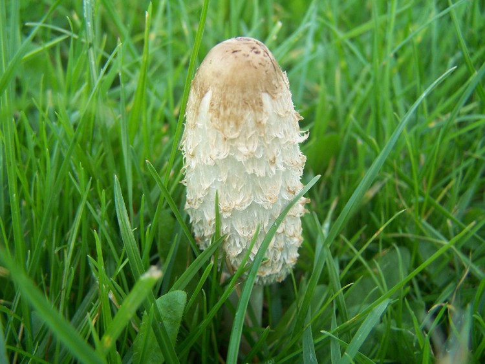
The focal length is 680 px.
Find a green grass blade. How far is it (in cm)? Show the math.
Position in the image: (172, 206)
Edges: (147, 160), (198, 253)
Size in the image = sqrt((198 - 147)**2 + (253 - 160)**2) = 106 px
Physical size ~ 4.0 cm
Distance from the camera = focal length * physical size / size in the image = 680 * 4.0 / 106 = 25.7 cm
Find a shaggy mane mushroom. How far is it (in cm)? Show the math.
Position in the image: (244, 155)
Edges: (231, 39), (260, 283)
Size in the image = sqrt((260 - 231)**2 + (283 - 39)**2) = 246 px
Physical size ~ 8.8 cm
Distance from the camera = focal length * physical size / size in the image = 680 * 8.8 / 246 = 24.3 cm
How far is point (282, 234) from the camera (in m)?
0.258
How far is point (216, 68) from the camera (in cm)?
23.3
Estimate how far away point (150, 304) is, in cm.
23.8
